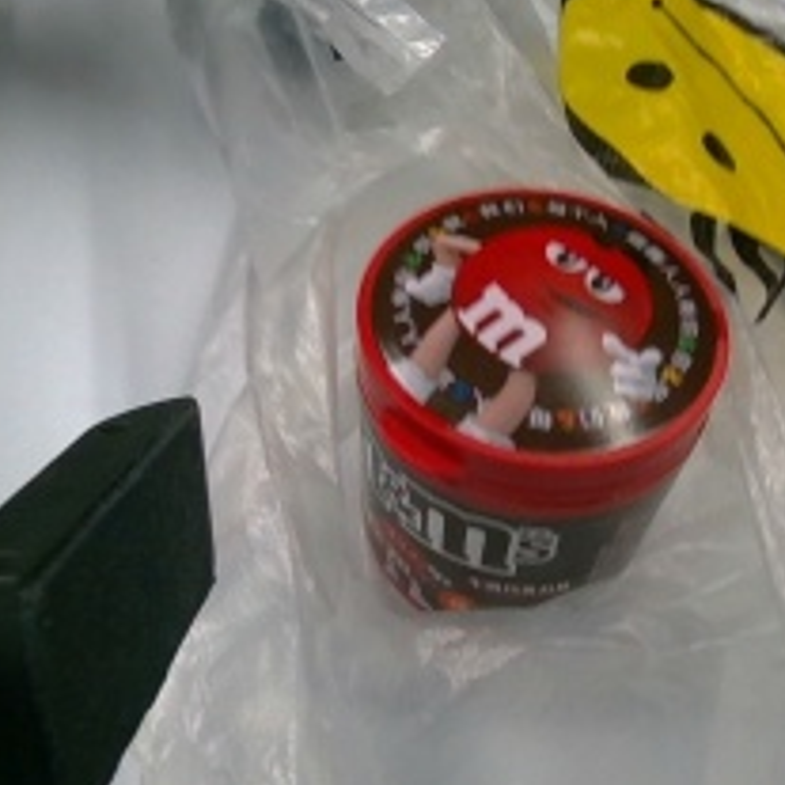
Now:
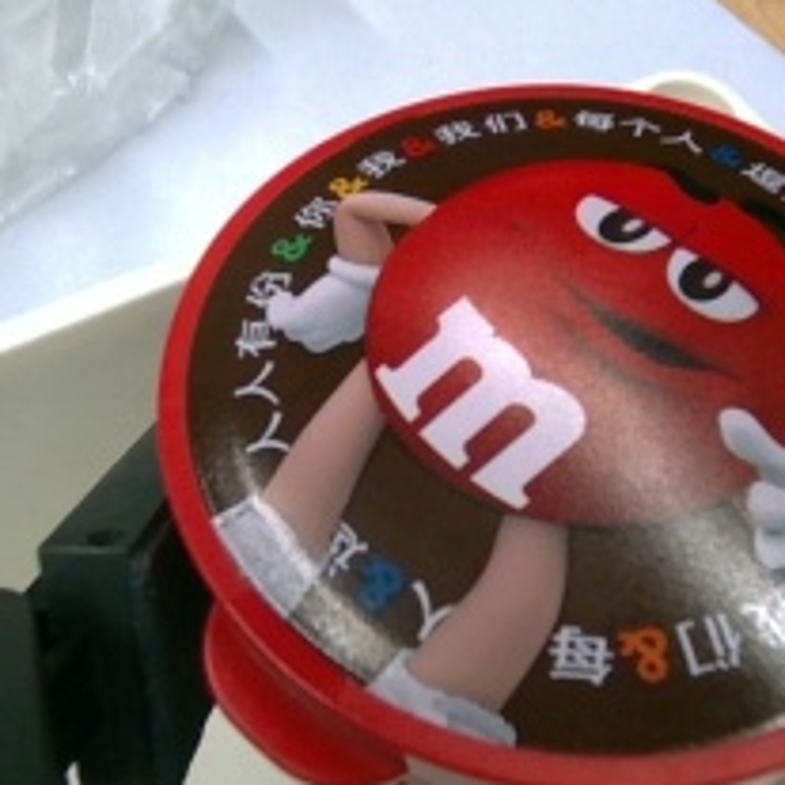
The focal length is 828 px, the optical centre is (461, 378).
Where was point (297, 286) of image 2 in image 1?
moved
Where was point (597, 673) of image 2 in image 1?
moved
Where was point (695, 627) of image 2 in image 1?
moved
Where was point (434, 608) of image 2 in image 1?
moved
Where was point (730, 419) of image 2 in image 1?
moved
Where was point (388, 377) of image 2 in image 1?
moved
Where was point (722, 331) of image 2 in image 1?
moved
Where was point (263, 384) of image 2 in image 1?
moved
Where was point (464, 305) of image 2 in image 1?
moved
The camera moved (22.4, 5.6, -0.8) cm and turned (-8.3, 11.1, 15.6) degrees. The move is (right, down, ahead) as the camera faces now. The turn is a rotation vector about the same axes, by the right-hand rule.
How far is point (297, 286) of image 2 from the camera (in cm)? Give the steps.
Same point in image 1: it moved, so can't triangulate
Depth by eye ≈ 5.9 cm
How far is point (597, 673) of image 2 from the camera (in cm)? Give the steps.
Same point in image 1: it moved, so can't triangulate
Depth by eye ≈ 4.5 cm
